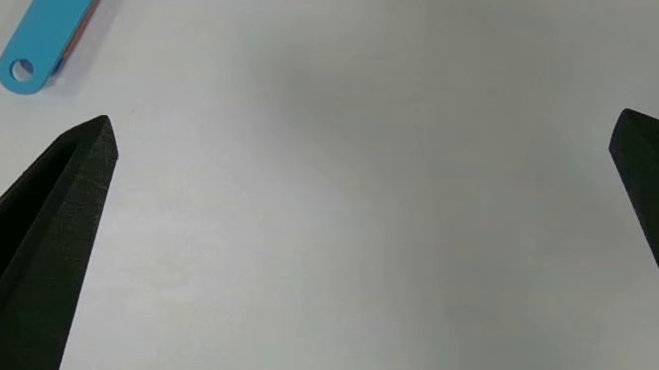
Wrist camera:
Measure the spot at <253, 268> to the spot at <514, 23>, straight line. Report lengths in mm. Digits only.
160
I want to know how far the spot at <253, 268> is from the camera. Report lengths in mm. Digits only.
290
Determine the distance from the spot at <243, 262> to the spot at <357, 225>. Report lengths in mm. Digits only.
54
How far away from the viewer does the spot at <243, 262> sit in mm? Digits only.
289
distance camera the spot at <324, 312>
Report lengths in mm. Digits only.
295
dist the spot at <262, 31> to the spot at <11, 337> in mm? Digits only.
216
